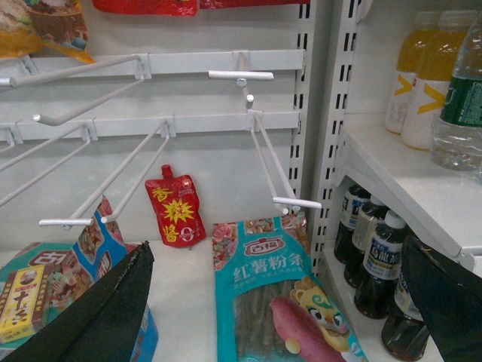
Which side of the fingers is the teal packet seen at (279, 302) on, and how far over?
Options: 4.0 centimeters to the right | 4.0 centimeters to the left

4.0 centimeters to the right

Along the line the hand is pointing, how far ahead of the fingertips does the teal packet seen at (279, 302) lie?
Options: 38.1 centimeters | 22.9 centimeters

22.9 centimeters

